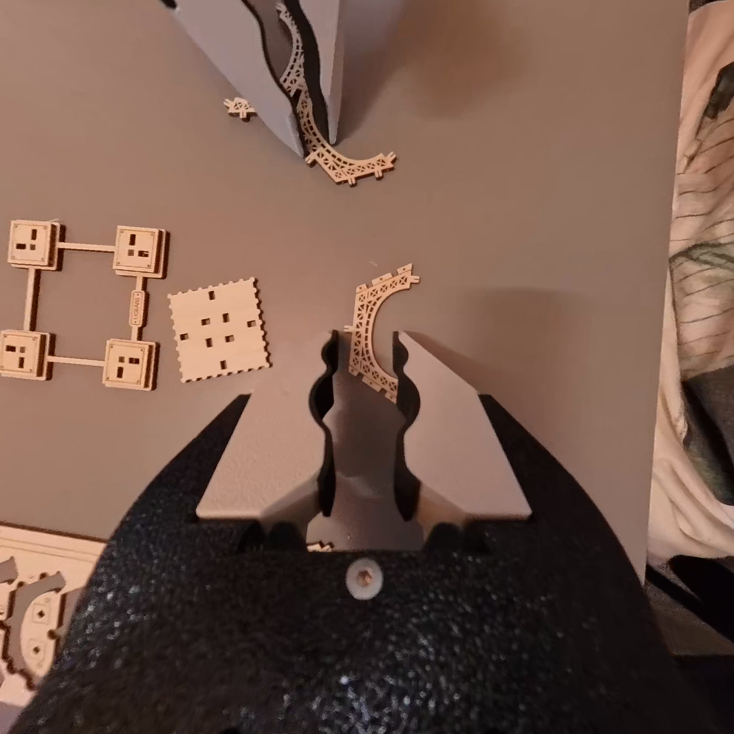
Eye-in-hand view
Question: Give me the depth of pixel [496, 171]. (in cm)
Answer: The distance between the lens and pixel [496, 171] is 15.3 centimetres.

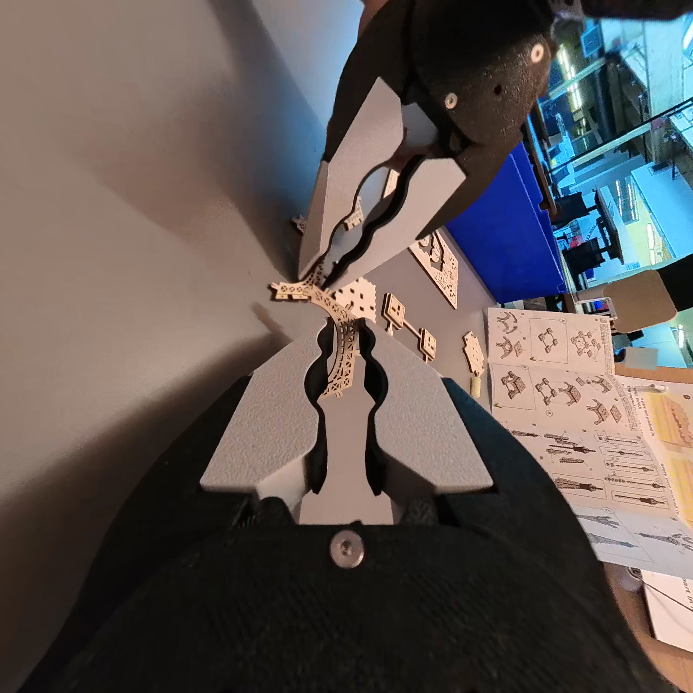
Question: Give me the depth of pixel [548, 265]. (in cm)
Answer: The distance between the lens and pixel [548, 265] is 43.7 centimetres.

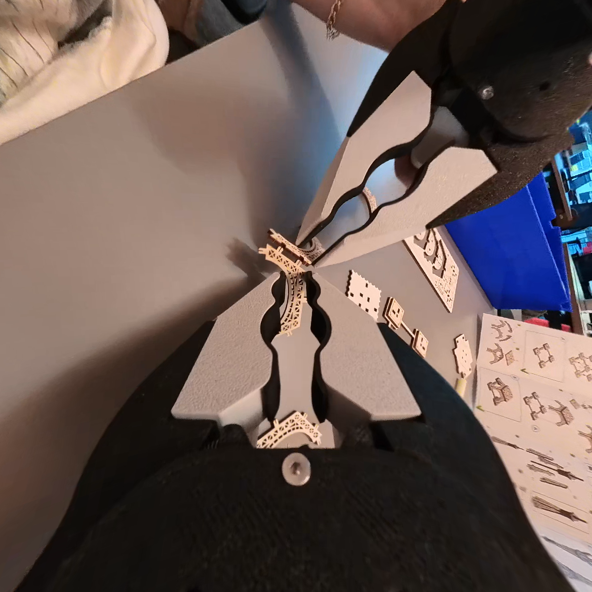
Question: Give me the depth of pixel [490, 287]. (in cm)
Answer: The distance between the lens and pixel [490, 287] is 45.4 centimetres.

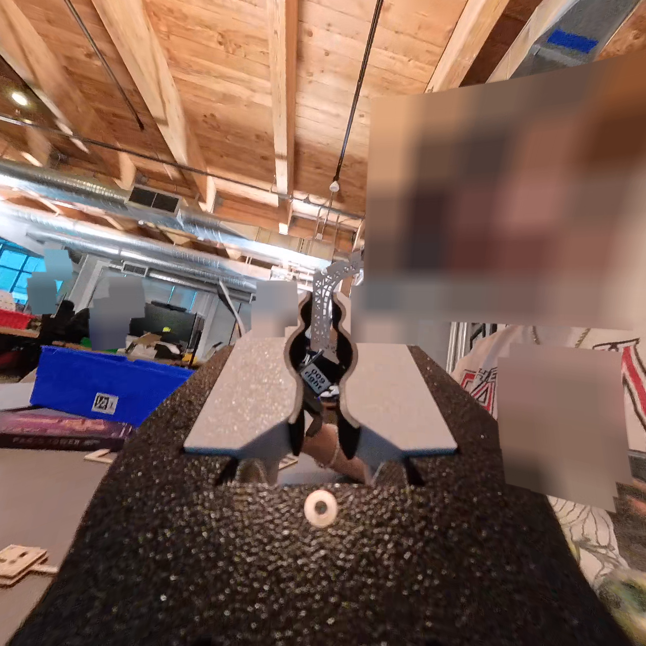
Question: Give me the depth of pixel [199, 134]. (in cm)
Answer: The distance between the lens and pixel [199, 134] is 328.3 centimetres.

